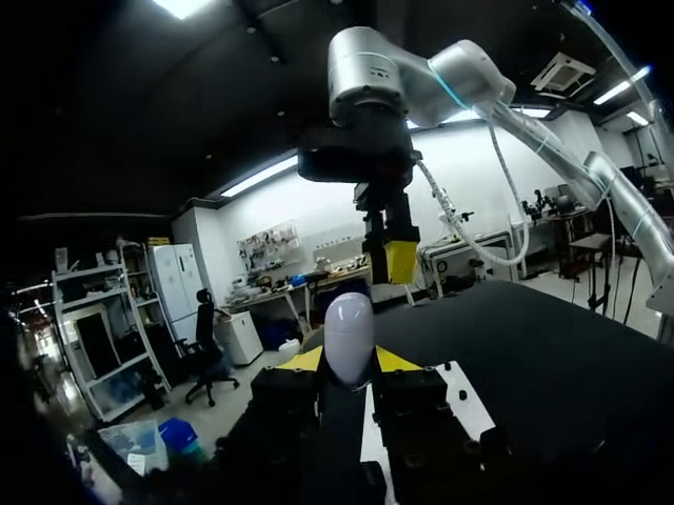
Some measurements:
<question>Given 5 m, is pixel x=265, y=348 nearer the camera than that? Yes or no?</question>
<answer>Yes.</answer>
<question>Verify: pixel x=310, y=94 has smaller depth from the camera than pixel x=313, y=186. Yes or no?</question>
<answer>Yes.</answer>
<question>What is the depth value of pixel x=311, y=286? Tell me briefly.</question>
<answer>Roughly 2.76 m.</answer>
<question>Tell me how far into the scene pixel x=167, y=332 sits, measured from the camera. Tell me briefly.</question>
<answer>Maybe 2.10 m.</answer>
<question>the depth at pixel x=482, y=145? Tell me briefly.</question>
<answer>It's roughly 2.67 m from the lens.</answer>
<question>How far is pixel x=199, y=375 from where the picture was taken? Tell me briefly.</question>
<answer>Depth: 1.70 m.</answer>
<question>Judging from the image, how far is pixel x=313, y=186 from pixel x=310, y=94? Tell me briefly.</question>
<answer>Roughly 1.45 m in a straight line.</answer>
